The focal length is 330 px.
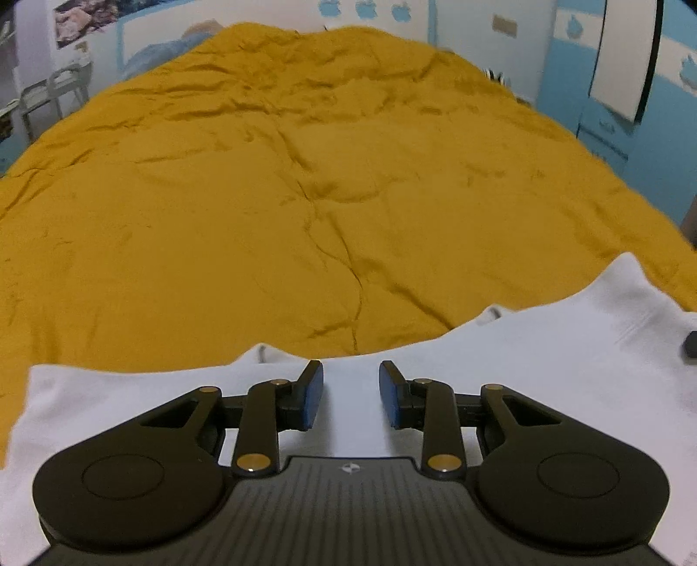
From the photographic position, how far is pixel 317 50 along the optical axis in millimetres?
887

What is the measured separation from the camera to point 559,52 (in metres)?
1.156

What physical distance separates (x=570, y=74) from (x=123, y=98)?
6.643 feet

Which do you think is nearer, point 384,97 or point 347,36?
point 384,97

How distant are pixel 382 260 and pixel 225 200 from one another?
181mm

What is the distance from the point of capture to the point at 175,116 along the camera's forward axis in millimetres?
630

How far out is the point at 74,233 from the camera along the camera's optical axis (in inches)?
10.58

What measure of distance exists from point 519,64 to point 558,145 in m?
1.390

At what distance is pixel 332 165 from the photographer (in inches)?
14.28

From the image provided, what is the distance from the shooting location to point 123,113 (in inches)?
24.65

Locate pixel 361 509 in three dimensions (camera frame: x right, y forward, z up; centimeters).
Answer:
(0.2, 4.9, -4.0)

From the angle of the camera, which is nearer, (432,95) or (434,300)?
(434,300)

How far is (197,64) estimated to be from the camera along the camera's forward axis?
809 mm

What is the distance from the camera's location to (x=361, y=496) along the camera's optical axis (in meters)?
0.052

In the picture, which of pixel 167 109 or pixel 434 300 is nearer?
pixel 434 300

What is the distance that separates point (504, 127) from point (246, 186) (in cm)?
53.5

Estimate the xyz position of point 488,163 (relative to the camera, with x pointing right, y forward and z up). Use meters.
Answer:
(0.193, 0.392, 0.172)

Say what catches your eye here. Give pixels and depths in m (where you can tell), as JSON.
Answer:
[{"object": "white garment", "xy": [545, 362]}, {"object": "mustard bedcover", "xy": [305, 174], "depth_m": 0.348}]
